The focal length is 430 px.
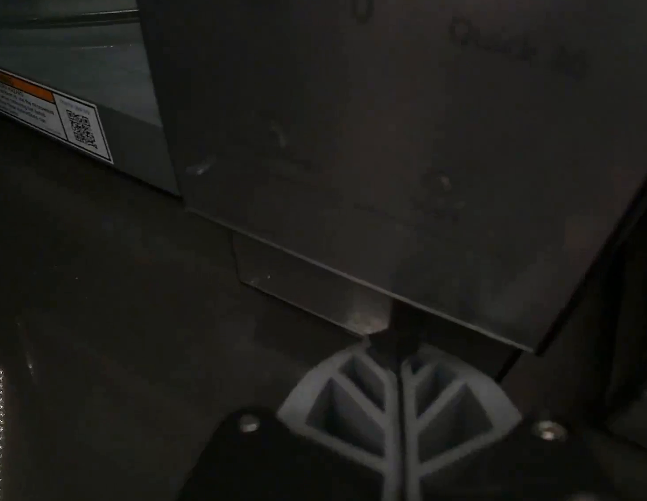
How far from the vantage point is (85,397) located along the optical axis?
0.13 metres

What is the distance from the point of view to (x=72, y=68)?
0.604ft

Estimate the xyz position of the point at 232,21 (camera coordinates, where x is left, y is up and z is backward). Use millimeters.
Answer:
(15, 34, -63)

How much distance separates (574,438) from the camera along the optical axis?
0.213 feet

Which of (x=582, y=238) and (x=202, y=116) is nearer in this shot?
(x=582, y=238)

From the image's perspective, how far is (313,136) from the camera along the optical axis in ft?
0.23

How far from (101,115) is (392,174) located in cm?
14.7

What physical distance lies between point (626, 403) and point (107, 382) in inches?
5.74

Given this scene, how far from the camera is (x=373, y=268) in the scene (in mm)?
85

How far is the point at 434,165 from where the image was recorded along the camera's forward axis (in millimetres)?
62

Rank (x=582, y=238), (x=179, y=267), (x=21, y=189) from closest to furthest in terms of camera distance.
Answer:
(x=582, y=238)
(x=179, y=267)
(x=21, y=189)

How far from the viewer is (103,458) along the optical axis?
0.398 feet

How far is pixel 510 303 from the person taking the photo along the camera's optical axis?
0.07 meters

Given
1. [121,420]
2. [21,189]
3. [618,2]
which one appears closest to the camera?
[618,2]

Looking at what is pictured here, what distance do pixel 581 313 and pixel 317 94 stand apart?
0.462ft

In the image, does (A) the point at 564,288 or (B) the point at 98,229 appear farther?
(B) the point at 98,229

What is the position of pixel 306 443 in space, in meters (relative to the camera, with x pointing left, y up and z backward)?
(0.003, -0.032, -0.073)

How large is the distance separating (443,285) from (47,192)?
0.19 meters

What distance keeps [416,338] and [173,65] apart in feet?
0.27

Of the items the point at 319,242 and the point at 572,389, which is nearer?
the point at 319,242

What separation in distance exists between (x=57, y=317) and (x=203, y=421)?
6.7cm

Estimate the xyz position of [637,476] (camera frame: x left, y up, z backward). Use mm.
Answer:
(-94, -72, -111)

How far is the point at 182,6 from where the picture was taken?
0.217 ft
